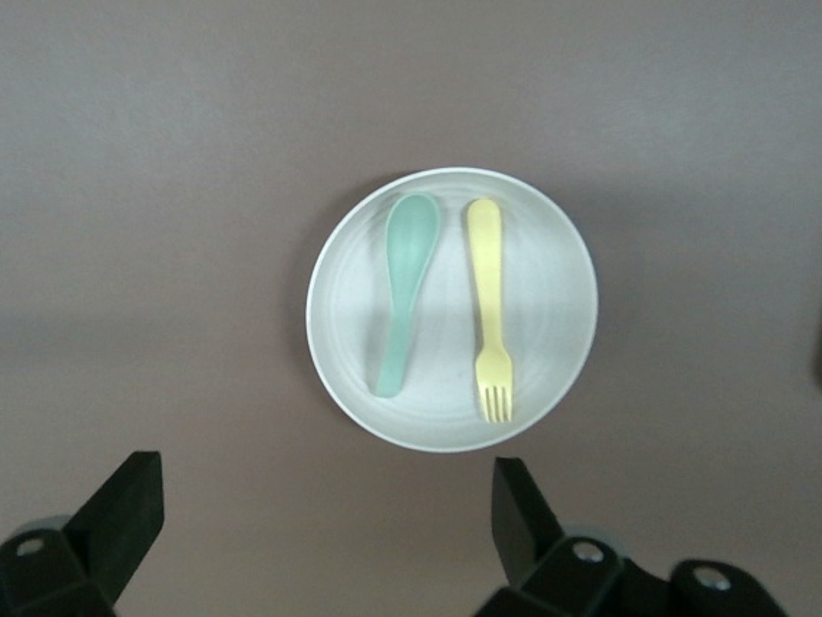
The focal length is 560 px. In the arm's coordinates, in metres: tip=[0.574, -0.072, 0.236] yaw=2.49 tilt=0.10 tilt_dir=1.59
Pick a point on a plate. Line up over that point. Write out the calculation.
Plate: pixel (557, 310)
Where the gripper would land: (328, 312)
Offset right in the picture ~ 0.164 m
Offset up in the picture ~ -0.004 m
Picture right, in the arm's axes = (cos(yaw), sin(yaw)) = (cos(2.49), sin(2.49)) = (-0.795, 0.606)
Picture up, in the arm's axes = (-sin(yaw), cos(yaw)) = (-0.606, -0.795)
Move = offset right * picture right + offset up * picture up = 0.164 * (-0.795, 0.606) + (-0.004) * (-0.606, -0.795) = (-0.128, 0.103) m
New position = tip + move = (0.574, -0.072) + (-0.128, 0.103) = (0.446, 0.031) m
Distance to move = sqrt((-0.128)**2 + 0.103**2) = 0.164 m
Lined up already (within 0.02 m)? 0.164 >= 0.02, so no
